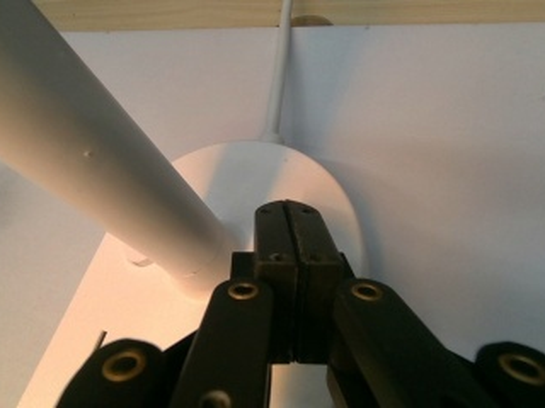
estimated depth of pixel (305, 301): 74 mm.
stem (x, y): (46, 135)
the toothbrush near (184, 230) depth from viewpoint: Not in the image.
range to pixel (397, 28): 189 mm.
